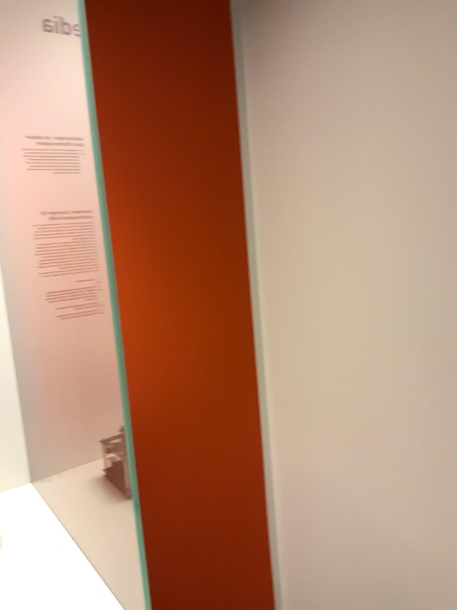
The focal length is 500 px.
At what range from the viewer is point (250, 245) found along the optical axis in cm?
145

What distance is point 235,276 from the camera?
4.72 ft

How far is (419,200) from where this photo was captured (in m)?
1.01

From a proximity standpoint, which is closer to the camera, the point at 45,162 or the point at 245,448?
the point at 45,162

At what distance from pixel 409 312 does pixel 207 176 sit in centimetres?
64

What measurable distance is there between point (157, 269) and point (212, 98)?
49 centimetres

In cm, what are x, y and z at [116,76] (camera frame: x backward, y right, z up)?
(-118, -26, 52)

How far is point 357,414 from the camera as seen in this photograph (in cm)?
123

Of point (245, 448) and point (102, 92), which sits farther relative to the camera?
point (245, 448)

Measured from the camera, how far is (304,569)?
1.47 m

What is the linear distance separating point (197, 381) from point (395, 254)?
622 millimetres

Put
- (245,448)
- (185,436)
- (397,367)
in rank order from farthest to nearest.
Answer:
(245,448) > (185,436) > (397,367)

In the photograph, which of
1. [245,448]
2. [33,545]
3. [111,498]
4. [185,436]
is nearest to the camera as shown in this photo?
[33,545]

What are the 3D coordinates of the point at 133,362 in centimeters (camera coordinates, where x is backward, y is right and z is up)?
(-124, -23, -16)

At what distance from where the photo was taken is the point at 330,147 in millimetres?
1177

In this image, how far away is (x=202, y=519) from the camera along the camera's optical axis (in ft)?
4.65

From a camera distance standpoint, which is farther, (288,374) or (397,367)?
(288,374)

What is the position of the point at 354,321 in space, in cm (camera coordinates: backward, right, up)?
(-119, 30, -6)

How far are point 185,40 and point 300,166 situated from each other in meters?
0.43

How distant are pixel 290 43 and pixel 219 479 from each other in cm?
117

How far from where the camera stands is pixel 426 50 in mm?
959

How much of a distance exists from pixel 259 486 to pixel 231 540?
17 cm

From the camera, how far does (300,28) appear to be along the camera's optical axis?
1197mm
